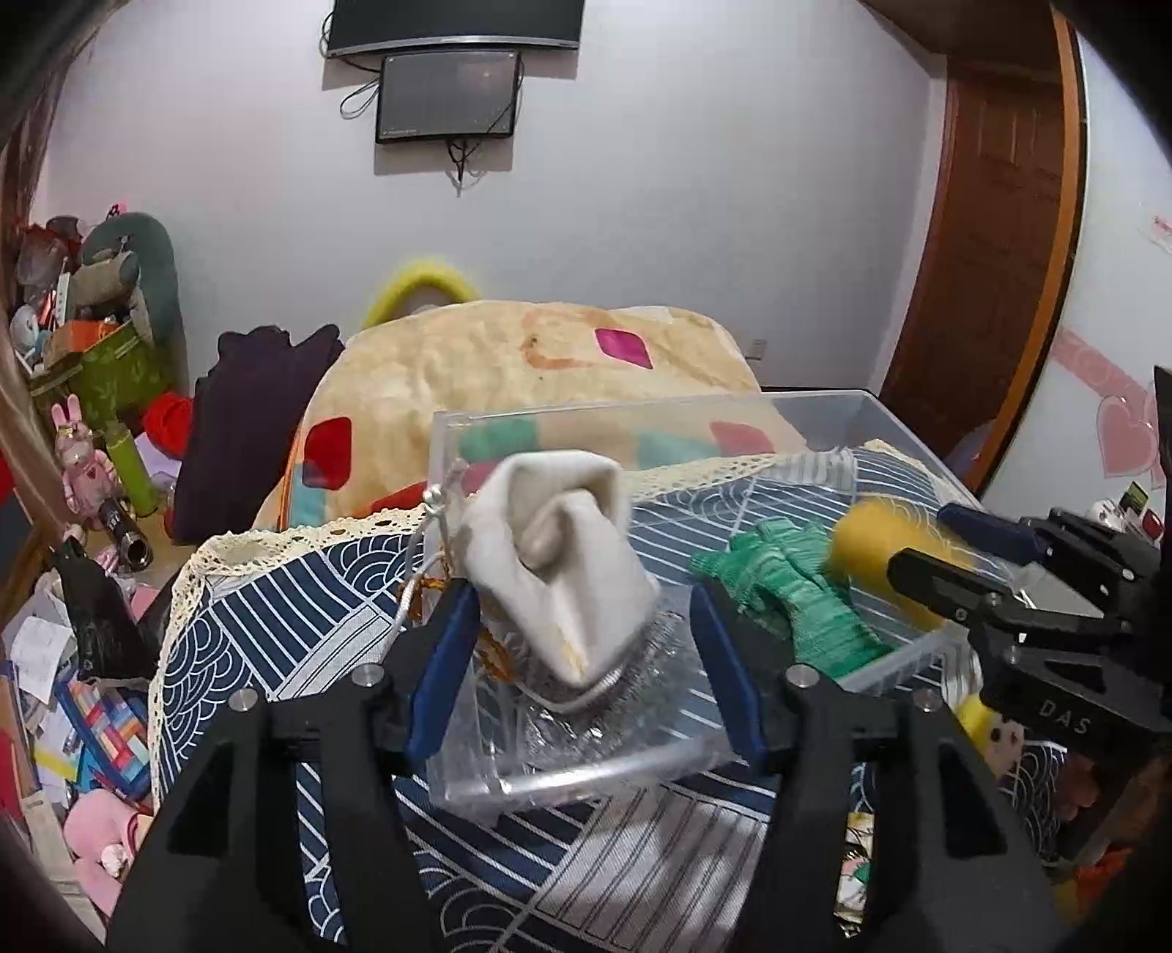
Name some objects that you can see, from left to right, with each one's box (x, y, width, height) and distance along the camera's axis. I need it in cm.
1. dark purple garment: [173, 325, 171, 218]; 47.7 cm
2. clear plastic box: [428, 391, 551, 432]; 25.3 cm
3. white cloth: [454, 451, 205, 237]; 12.3 cm

